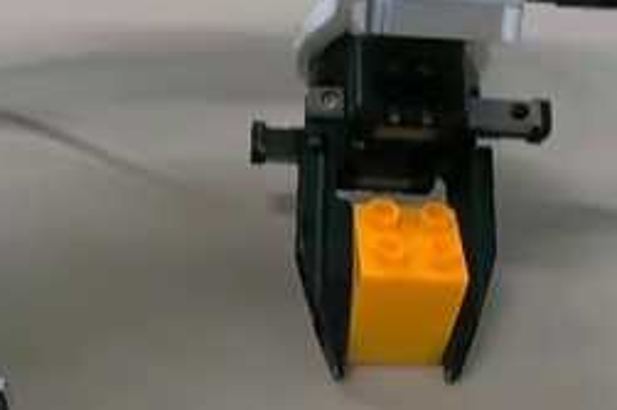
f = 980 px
Is the yellow cube's width under 1.9 centimetres? True or false?
False
How long is the yellow cube physically (centimeters)? No need to be exact. Tell me briefly.
Looks like 5 centimetres.
Can you tell how far the yellow cube is from the camera (centimeters)? No need to be exact. Answer in a sentence.
It's roughly 27 centimetres from the lens.
